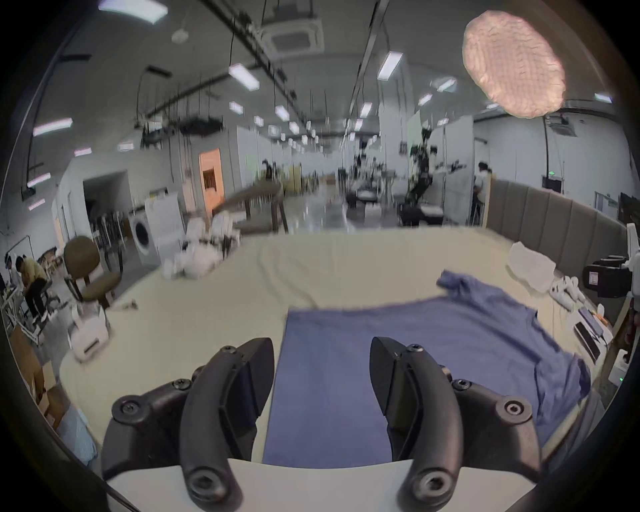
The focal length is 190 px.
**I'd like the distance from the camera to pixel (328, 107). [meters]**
5.912

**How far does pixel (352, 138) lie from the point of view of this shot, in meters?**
6.457

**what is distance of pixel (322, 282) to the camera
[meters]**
0.567

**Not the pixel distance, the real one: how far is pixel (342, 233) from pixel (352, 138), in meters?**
7.174

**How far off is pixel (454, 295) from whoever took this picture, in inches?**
17.1

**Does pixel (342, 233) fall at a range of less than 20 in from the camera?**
nope

